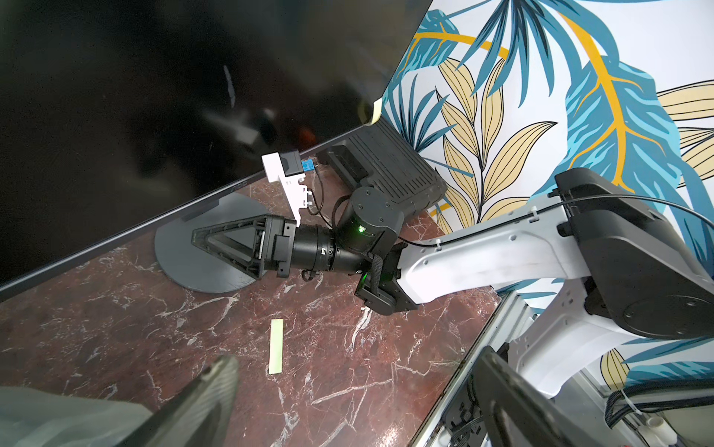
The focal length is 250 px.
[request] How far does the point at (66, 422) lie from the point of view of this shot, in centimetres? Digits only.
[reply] 10.9
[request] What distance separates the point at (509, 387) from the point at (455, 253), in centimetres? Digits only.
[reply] 20.4
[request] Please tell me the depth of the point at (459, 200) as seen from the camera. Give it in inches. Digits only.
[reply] 28.7
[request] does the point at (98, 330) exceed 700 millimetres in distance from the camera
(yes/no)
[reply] No
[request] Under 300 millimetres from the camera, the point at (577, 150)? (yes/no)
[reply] No
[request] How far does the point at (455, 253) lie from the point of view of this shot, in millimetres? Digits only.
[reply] 270
